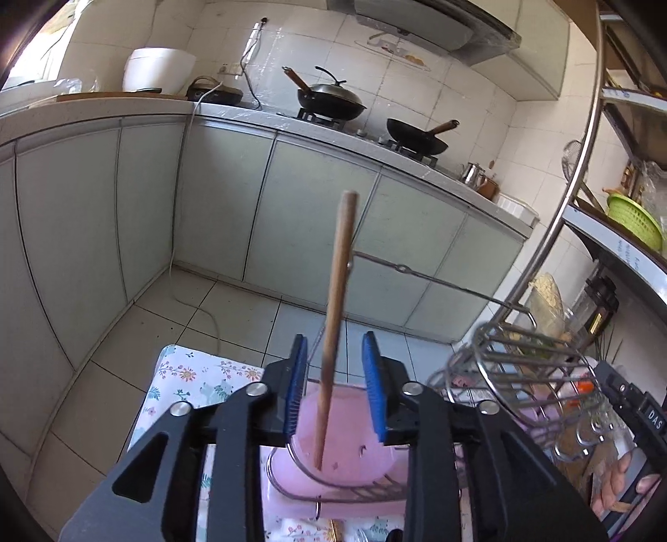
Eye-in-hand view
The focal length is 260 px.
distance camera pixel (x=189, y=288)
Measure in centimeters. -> Around 101.4 centimeters
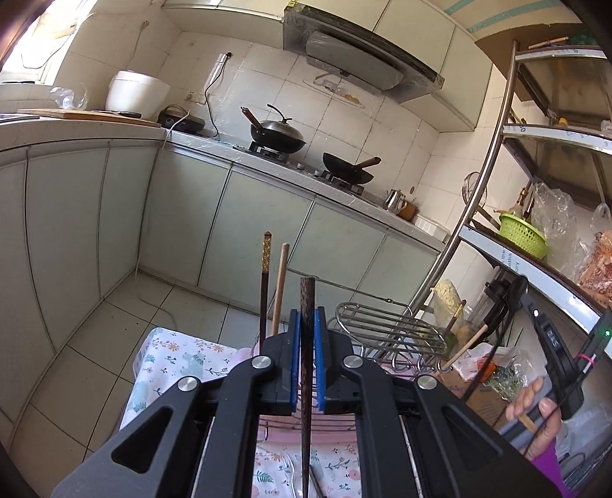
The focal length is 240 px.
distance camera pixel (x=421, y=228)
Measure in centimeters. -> Around 125.0 centimeters
